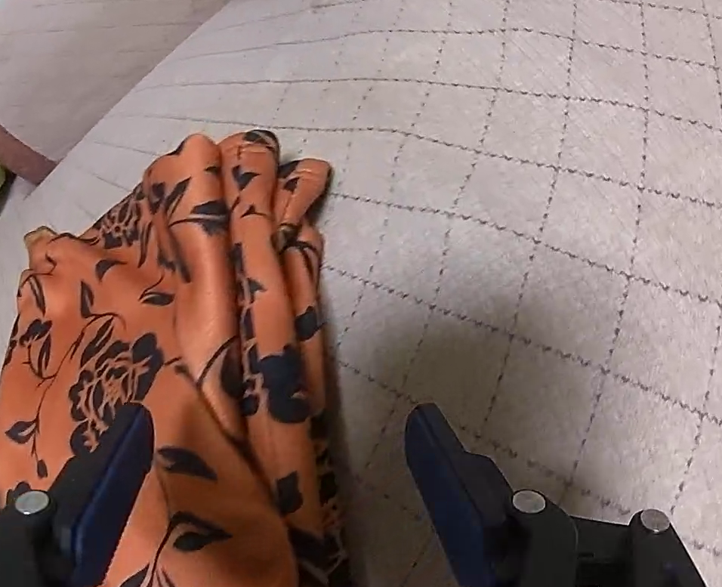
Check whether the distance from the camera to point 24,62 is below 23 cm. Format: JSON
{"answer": false}
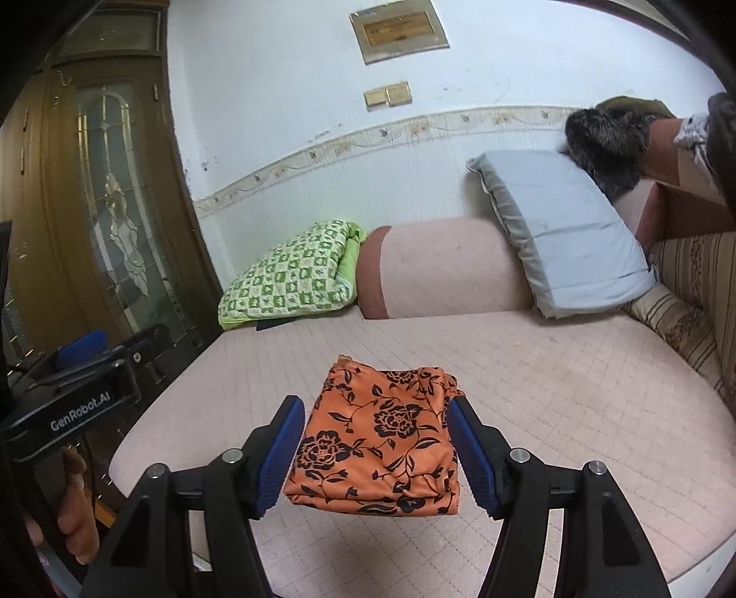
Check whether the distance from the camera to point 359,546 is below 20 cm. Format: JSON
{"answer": false}
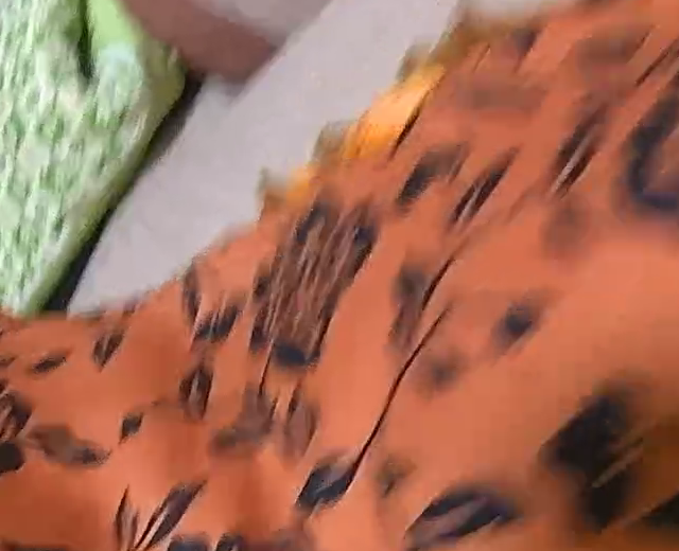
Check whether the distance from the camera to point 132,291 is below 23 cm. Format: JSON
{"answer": false}
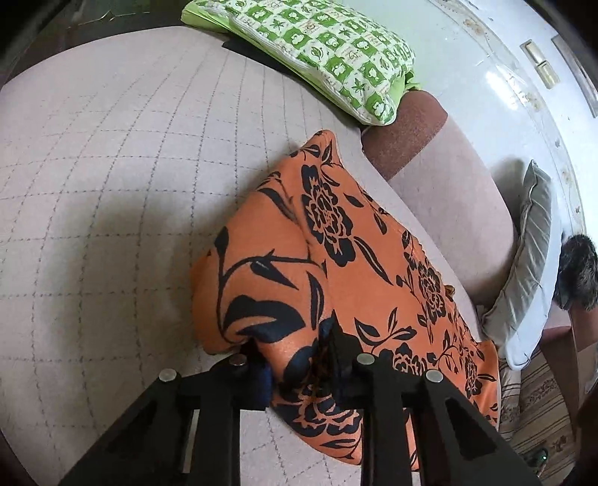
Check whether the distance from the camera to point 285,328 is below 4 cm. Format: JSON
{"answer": false}
